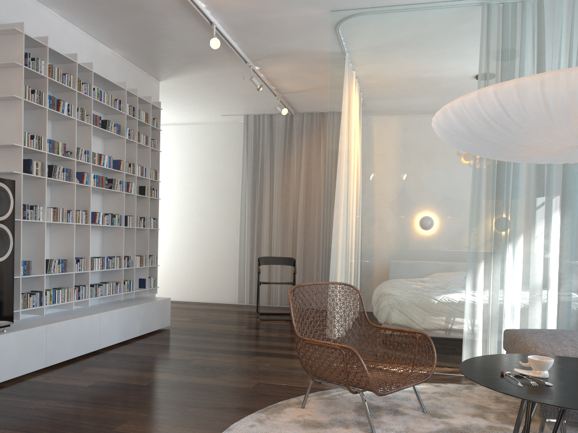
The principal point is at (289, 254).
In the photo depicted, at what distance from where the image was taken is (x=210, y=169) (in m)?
7.68

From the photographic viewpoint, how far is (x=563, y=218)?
3.55 metres

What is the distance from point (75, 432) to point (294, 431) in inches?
42.6

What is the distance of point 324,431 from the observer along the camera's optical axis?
8.29 ft

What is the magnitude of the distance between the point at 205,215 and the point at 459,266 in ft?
15.7

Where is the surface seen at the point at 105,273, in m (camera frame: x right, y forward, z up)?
(-1.76, 4.80, -0.19)

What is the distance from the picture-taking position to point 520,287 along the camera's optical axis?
11.9 ft

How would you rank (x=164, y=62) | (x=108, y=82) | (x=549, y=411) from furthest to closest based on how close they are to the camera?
1. (x=164, y=62)
2. (x=108, y=82)
3. (x=549, y=411)

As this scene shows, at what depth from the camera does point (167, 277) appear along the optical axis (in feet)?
25.8

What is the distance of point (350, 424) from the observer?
264cm

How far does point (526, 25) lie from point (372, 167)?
1468 millimetres

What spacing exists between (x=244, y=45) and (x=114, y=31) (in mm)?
1146

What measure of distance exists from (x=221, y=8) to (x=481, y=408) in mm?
3435

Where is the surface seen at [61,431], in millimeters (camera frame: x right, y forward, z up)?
(-1126, 2474, -879)

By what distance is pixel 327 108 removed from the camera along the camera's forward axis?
266 inches

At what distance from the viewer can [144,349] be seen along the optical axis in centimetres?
435

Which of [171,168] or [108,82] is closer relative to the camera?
[108,82]

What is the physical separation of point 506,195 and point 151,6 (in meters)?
3.08

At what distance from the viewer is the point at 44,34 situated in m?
3.96

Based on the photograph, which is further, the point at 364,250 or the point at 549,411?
the point at 364,250

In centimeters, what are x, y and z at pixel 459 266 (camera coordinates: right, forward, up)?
(127, 372, -10)

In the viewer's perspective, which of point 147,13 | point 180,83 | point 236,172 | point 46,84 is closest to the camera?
point 46,84
